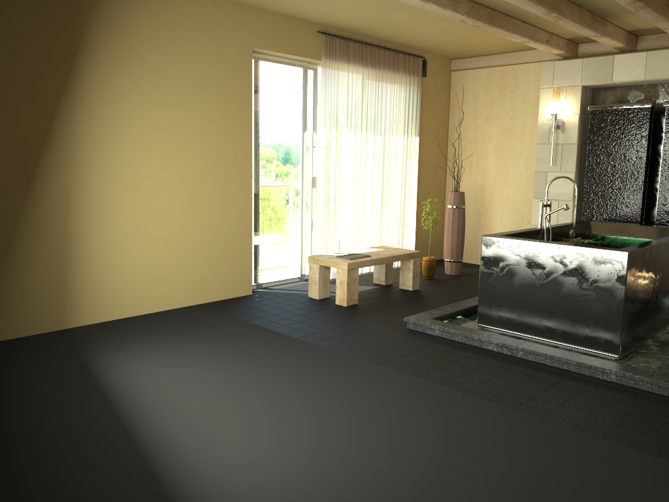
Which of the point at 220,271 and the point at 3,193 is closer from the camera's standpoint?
the point at 3,193

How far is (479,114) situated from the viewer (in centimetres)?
739

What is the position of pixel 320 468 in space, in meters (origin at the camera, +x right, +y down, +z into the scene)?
(-0.06, 0.96, 2.45)

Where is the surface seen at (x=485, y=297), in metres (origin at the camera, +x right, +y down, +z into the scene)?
(1.17, 0.43, 4.50)

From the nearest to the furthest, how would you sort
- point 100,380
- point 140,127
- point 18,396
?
point 18,396 < point 100,380 < point 140,127

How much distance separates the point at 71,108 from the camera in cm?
423

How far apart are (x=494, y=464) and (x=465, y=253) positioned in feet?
17.6

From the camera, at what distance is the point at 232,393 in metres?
3.23

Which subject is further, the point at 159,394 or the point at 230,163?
the point at 230,163

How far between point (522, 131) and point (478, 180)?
32.8 inches

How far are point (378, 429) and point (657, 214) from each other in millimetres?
4391

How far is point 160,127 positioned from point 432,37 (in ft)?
10.6

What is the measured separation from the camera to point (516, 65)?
7000 millimetres

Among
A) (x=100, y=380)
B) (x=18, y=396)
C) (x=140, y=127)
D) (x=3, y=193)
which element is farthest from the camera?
(x=140, y=127)

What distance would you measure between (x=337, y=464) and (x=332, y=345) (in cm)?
163

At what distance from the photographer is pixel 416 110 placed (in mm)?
7135

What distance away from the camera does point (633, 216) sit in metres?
5.94

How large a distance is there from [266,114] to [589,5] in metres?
3.05

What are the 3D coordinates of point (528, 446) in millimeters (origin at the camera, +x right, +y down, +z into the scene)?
(901, 945, 2685)

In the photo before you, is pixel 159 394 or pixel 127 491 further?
pixel 159 394

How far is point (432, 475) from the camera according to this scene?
7.92ft

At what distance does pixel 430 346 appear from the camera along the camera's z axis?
4120 millimetres

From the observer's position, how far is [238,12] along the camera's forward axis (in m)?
5.17
